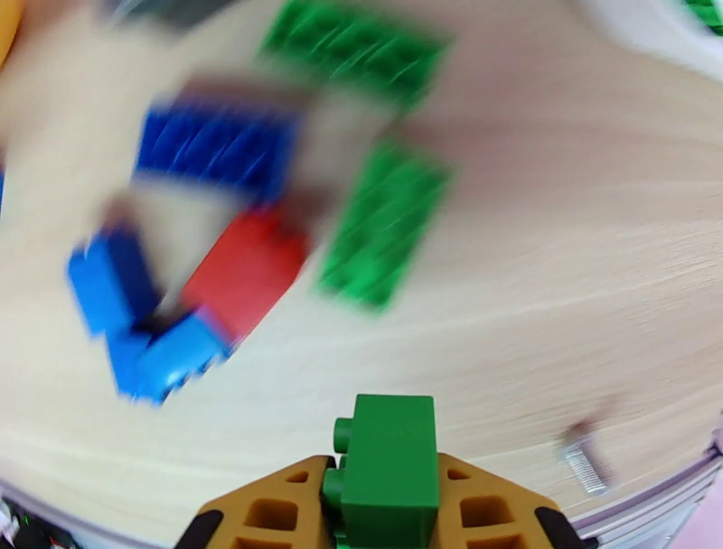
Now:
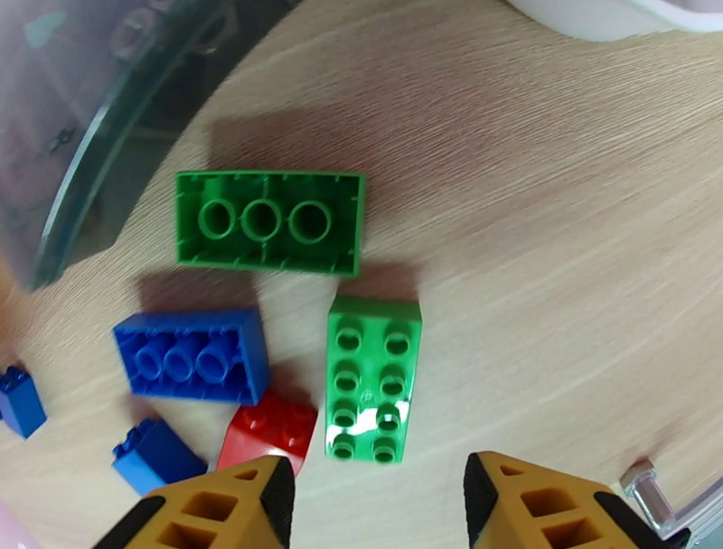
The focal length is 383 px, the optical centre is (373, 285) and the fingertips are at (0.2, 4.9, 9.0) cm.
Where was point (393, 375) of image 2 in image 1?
[413, 217]
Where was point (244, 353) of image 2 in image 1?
[276, 157]
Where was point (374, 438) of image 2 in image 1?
[368, 282]
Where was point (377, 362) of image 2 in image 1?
[402, 200]
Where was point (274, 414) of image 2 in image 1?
[273, 232]
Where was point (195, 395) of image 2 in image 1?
[210, 182]
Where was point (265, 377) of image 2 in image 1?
[283, 189]
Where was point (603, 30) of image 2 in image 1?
[638, 38]
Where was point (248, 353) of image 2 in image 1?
[279, 159]
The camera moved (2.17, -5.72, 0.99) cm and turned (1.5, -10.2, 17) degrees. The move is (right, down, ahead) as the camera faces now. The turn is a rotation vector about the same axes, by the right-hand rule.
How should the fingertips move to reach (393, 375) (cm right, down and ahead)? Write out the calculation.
Match in image 1: (413, 217)
Lens distortion: small
With the camera's turn undone = (413, 217) rotated by (-1.5, 10.2, -17) degrees = (461, 206)
Shift in y = 206 - 375 = -169 px
Pixels from centre = 206 - 285 = -79 px
Depth = (focal length * move down - pixels from centre * move ahead) / shift = (383 * (-5.72) - (-79) * 0.99) / (-169) = (-2190.76 - (-78.21)) / (-169) = -2112.55 / (-169) = 12.5 cm
Right of the camera = (x - centre x) * depth / focal length = (393 - 373) * 12.5 / 383 = 0.7 cm
Down from the camera = (y - centre y) * depth / focal length = (375 - 285) * 12.5 / 383 = 2.9 cm
From the fingertips = (right, down, depth) - fingertips = (0.7, 2.9, 12.5) - (0.2, 4.9, 9.0) = (0.5, -2.0, 3.5) cm
Between the fingers? no
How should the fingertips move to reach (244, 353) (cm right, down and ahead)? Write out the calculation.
Match in image 1: (276, 157)
Lens distortion: small
With the camera's turn undone = (276, 157) rotated by (-1.5, 10.2, -17) degrees = (316, 195)
Shift in y = 195 - 353 = -158 px
Pixels from centre = 195 - 285 = -90 px
Depth = (focal length * move down - pixels from centre * move ahead) / shift = (383 * (-5.72) - (-90) * 0.99) / (-158) = (-2190.76 - (-89.1)) / (-158) = -2101.66 / (-158) = 13.3 cm
Right of the camera: about -4.7 cm
Down from the camera: about 2.5 cm
From the fingertips = (right, down, depth) - fingertips = (-4.7, 2.5, 13.3) - (0.2, 4.9, 9.0) = (-4.9, -2.4, 4.3) cm
Between the fingers? no
